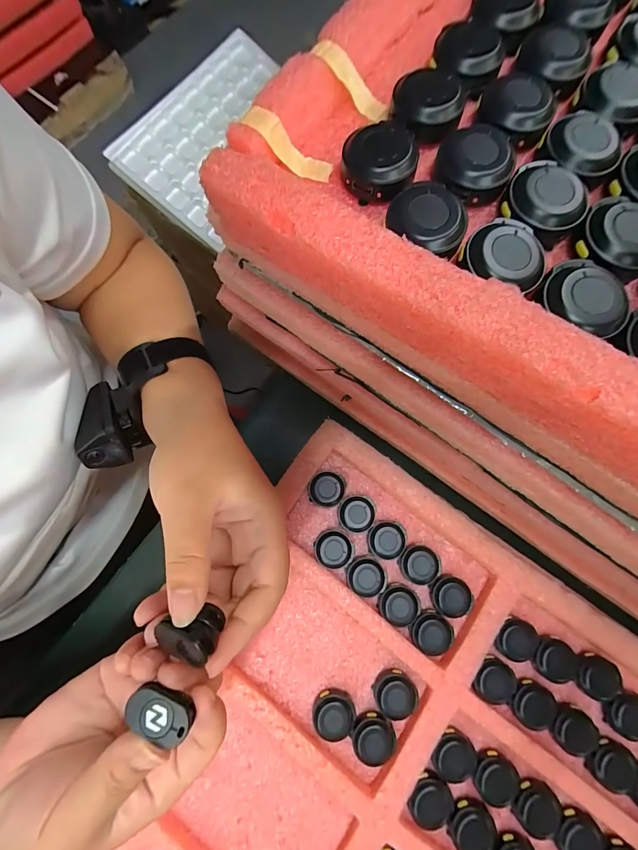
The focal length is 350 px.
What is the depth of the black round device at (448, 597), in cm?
27.2
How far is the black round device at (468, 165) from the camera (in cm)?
13.6
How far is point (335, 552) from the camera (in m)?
0.273
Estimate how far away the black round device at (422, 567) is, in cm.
27.7
